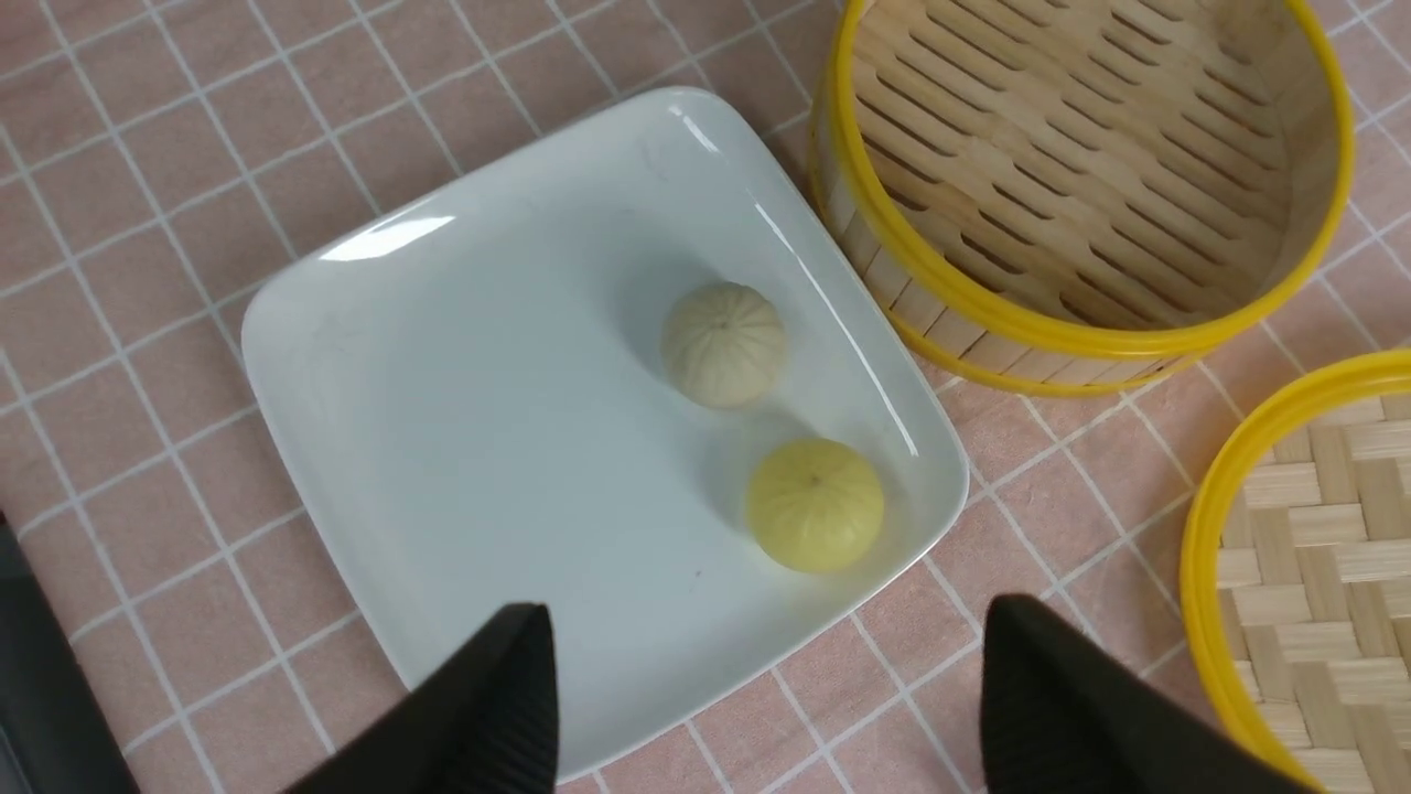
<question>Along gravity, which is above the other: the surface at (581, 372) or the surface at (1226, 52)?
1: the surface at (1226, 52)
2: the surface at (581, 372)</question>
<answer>1</answer>
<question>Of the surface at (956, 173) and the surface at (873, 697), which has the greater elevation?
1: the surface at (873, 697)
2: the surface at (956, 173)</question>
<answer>2</answer>
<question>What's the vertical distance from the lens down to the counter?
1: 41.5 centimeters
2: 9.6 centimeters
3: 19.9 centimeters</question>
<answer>1</answer>
